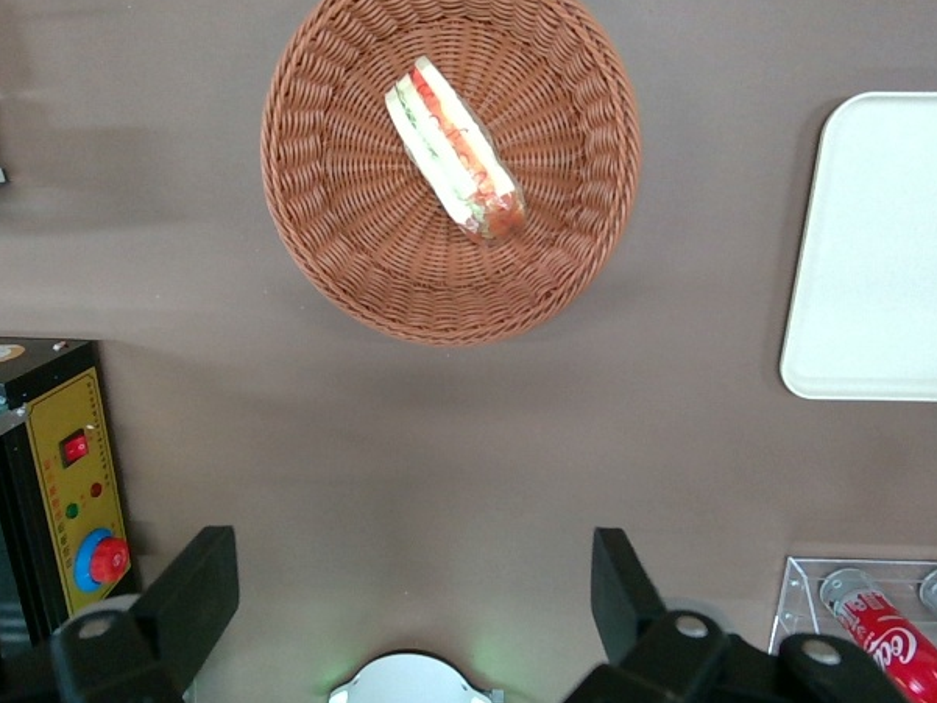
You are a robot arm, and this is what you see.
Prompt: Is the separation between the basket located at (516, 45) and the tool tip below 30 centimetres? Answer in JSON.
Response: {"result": false}

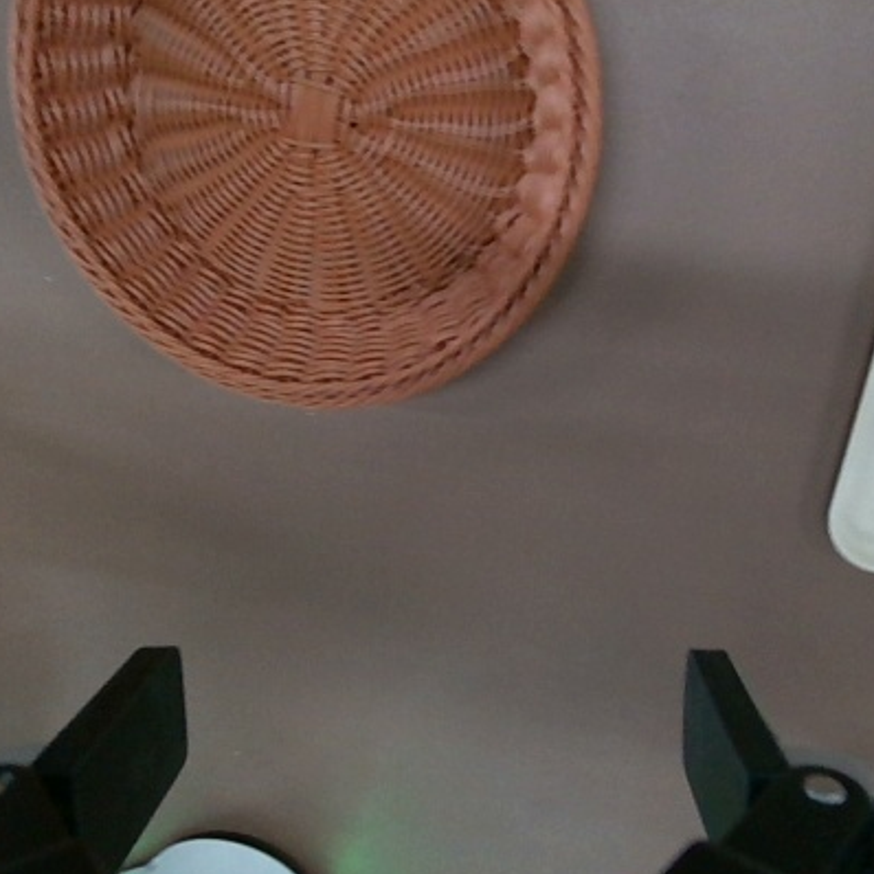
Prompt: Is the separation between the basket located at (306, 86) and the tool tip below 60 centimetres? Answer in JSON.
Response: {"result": true}

